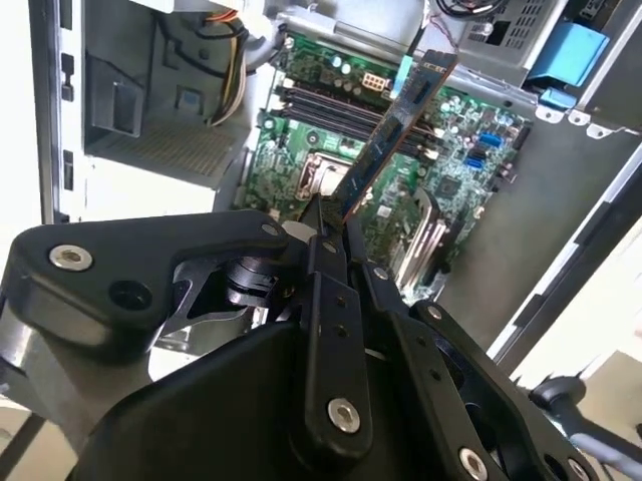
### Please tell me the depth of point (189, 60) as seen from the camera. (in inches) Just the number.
14

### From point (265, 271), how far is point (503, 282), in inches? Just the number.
12

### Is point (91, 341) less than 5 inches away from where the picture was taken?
yep

